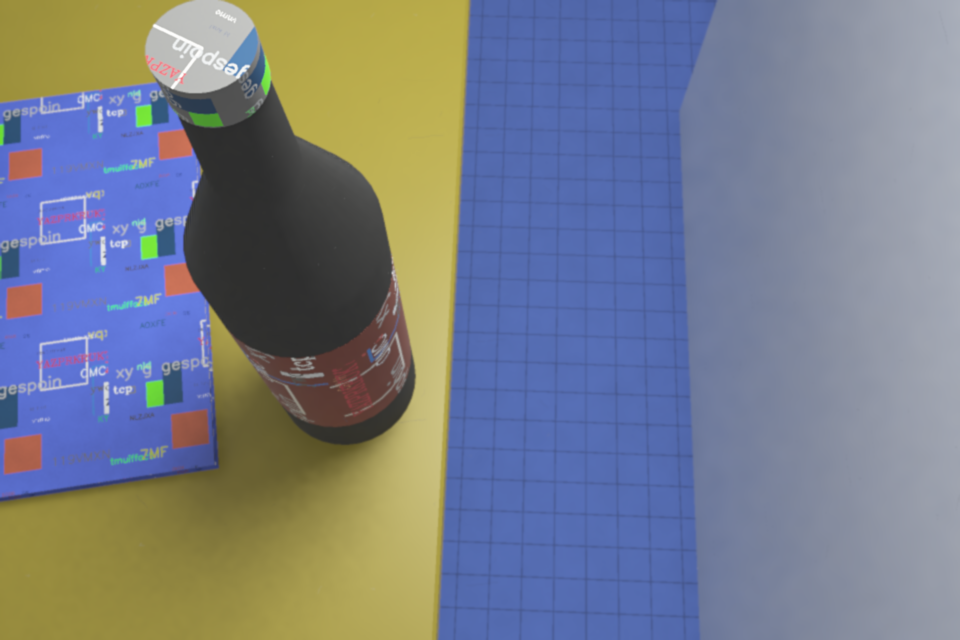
### Figure out the depth difference between point (457,408) and the closer point (930,621)
(in millimetres) A rough figure will do.
840

### Depth to point (330,311), please. (in millimetres) A rough figure will do.
356

### Find the distance between the bottle at (283,235) and the camera. (in millimetres) A rough figure will do.
325

